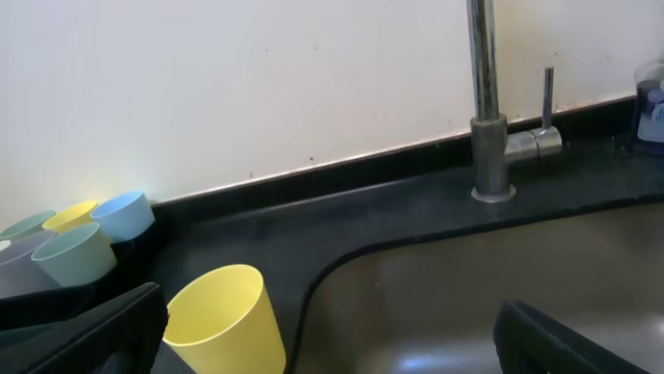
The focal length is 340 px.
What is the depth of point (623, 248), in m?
0.37
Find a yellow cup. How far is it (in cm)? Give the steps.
Location: (73, 217)
Edge pixels: (44, 228), (91, 210)
Apparent span = sqrt((91 - 44)**2 + (228 - 210)**2) = 50 px
Real span ~ 7.5 cm
Distance from the camera = focal length * real span / apparent span = 340 * 7.5 / 50 = 51.0 cm
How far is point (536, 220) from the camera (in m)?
0.36
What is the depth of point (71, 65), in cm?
47.2
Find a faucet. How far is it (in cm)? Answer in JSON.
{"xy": [499, 150], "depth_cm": 37.7}
